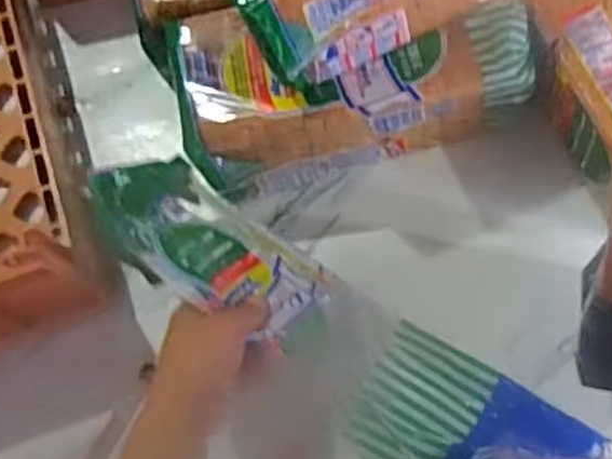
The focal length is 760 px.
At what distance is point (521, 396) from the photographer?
0.525m

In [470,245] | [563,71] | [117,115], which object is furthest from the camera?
[117,115]

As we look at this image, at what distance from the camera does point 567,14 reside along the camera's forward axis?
0.576 meters

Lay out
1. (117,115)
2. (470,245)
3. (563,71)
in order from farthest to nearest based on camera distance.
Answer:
(117,115), (470,245), (563,71)

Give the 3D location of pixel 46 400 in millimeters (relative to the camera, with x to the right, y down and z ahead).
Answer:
(-231, 158, 772)

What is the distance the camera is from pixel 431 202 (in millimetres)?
658

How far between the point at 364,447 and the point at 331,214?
0.719 ft

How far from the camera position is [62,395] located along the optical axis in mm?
779

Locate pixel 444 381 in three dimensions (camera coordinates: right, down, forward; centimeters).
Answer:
(10.2, 11.1, 54.5)

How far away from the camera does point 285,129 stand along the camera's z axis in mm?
595

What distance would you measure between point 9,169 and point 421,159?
1.157 ft

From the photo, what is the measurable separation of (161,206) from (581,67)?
1.122 ft

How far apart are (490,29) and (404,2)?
7.1cm

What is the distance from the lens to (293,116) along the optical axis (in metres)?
0.585

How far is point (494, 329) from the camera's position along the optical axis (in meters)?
0.598

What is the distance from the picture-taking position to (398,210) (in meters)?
0.662

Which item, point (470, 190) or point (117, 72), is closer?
point (470, 190)

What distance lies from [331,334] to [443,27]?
25.7 centimetres

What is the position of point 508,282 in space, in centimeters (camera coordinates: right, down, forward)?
(16.7, 4.4, 60.5)

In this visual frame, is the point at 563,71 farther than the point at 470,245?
No

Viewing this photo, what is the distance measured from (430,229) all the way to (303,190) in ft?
0.384

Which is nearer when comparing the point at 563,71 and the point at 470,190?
the point at 563,71

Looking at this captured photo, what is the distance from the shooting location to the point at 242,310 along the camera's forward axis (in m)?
0.580
